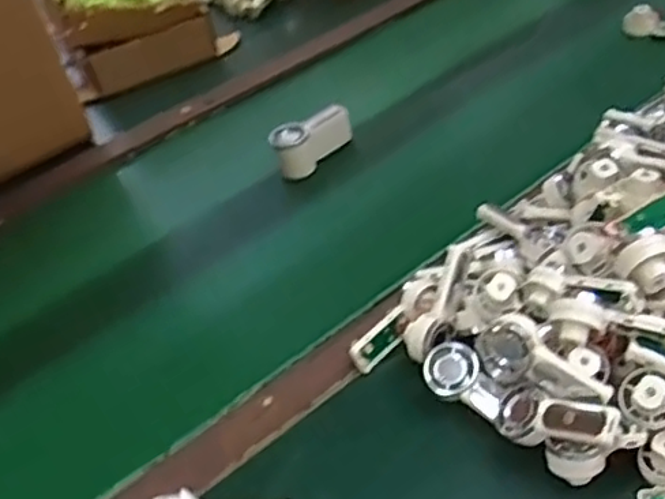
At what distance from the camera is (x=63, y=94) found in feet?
2.954

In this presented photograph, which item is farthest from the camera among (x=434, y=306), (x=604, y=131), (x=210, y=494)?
(x=604, y=131)

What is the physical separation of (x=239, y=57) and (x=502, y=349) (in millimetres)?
750

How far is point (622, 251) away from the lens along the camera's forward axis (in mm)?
480

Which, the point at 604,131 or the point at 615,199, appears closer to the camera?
the point at 615,199

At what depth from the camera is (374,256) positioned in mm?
943

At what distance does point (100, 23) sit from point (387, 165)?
41.9 cm

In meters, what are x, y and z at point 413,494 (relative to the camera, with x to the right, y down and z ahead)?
(0.058, 0.179, 0.537)

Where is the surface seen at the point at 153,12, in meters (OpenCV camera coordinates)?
(-0.216, -0.288, 1.028)

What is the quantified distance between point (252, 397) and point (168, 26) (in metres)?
0.607

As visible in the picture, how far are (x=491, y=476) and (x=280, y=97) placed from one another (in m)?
0.758

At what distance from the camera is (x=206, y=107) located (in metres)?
1.095

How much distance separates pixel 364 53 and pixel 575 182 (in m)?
0.635

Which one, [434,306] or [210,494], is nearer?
[210,494]

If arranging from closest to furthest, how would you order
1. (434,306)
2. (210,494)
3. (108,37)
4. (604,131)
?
(210,494) < (434,306) < (604,131) < (108,37)

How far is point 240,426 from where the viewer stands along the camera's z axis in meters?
0.578

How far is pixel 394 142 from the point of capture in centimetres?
115.5

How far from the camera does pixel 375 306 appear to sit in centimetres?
65.7

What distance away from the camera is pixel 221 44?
1091 millimetres

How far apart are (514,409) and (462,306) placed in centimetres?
11.6

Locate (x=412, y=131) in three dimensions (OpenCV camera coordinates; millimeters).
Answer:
(120, -171, 1143)

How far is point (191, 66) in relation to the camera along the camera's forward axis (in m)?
1.070

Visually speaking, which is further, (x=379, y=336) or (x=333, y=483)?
(x=379, y=336)
